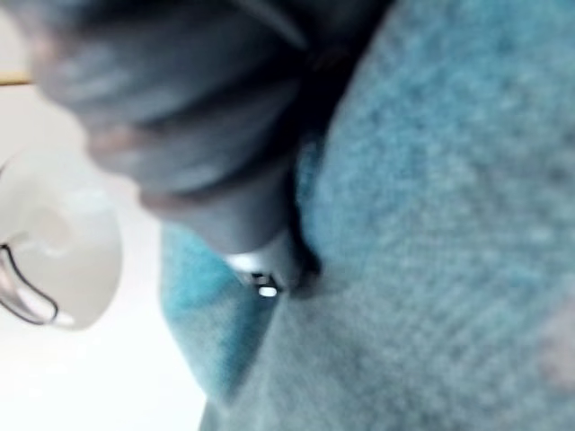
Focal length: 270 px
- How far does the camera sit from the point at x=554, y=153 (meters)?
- Close to 0.038 meters.
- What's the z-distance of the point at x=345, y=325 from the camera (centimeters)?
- I'd estimate 6.8 centimeters.
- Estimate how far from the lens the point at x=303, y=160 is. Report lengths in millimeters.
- It's roughly 70 millimeters from the lens.
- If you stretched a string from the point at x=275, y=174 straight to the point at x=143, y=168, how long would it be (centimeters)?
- 2.6 centimeters or so.
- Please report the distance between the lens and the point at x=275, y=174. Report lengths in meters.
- Roughly 0.060 meters from the viewpoint.
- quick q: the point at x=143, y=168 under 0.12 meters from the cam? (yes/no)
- yes
